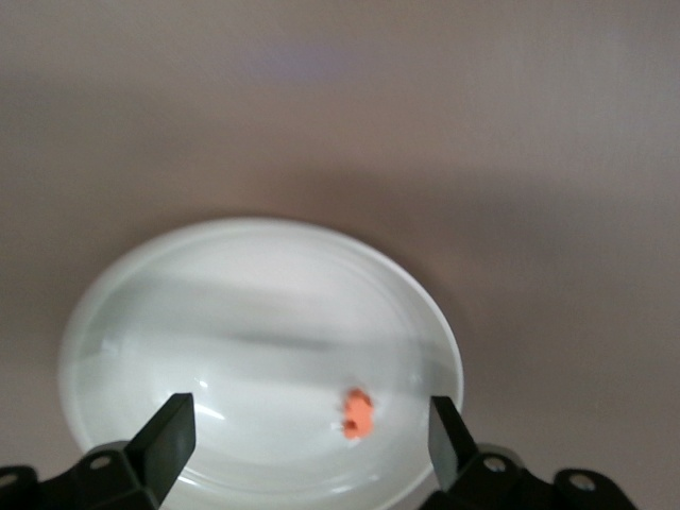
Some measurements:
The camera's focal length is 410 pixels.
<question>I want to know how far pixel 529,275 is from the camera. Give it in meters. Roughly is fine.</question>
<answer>0.21 m.</answer>
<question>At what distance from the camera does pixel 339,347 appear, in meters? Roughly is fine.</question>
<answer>0.22 m.</answer>
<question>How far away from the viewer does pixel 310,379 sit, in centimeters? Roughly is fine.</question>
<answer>23 cm.</answer>
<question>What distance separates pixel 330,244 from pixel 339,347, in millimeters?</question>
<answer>62 mm.</answer>
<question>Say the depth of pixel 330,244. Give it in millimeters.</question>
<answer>192 mm.</answer>
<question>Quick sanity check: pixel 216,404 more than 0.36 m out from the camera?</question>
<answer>Nope.</answer>
